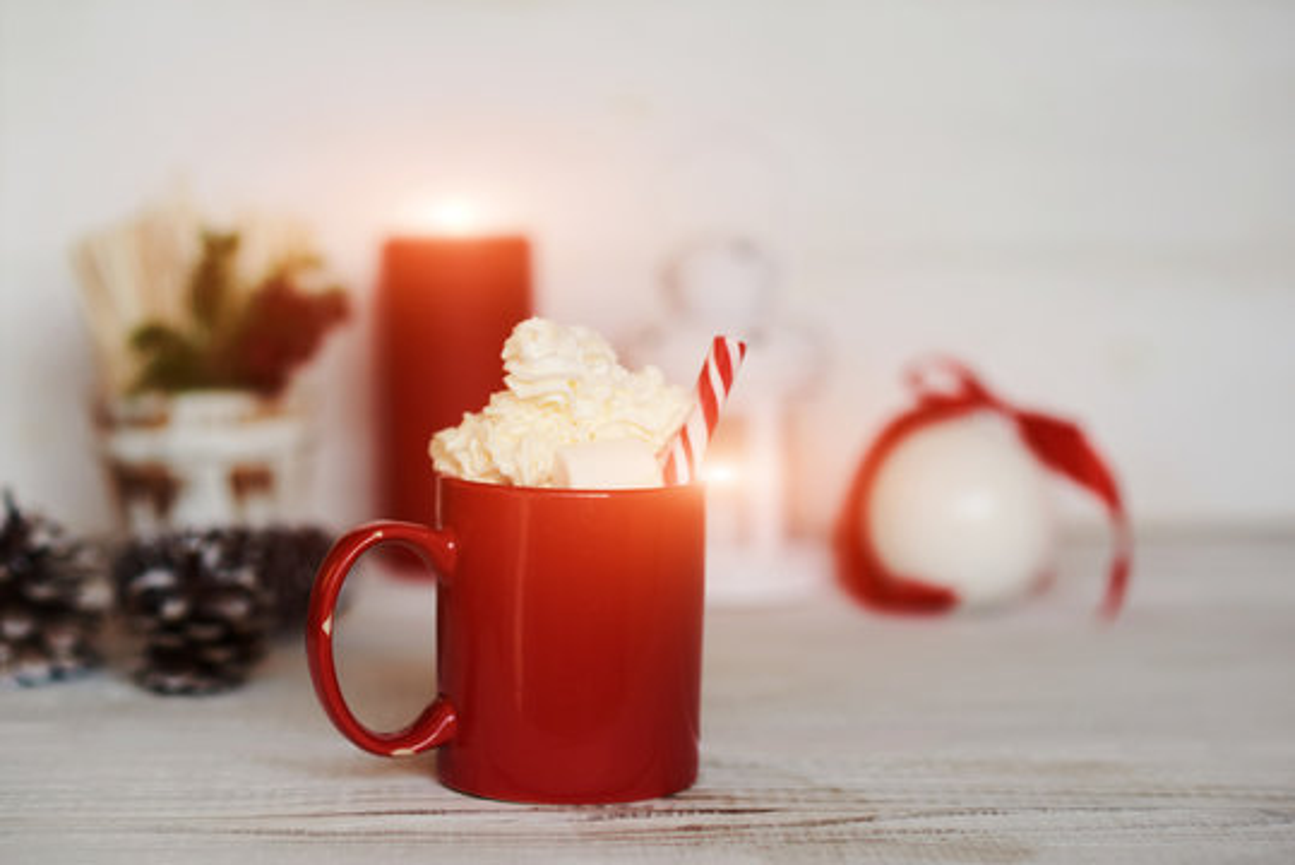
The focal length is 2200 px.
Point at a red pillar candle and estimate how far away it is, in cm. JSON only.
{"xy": [438, 349], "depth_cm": 94.7}
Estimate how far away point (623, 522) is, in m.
0.668
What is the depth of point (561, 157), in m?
1.020
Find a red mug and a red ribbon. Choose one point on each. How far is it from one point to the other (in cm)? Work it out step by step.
Red mug: at (546, 642), depth: about 66.9 cm
Red ribbon: at (1034, 436), depth: about 93.7 cm
Gap across the image: about 20.5 cm
Depth gap = 93.7 - 66.9 = 26.8 cm
Distance = sqrt(gap across the image^2 + depth gap^2) = sqrt(20.5^2 + 26.8^2) = 33.7 cm
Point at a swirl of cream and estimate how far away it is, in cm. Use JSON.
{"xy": [556, 407], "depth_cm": 67.9}
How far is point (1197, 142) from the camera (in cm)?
105.5
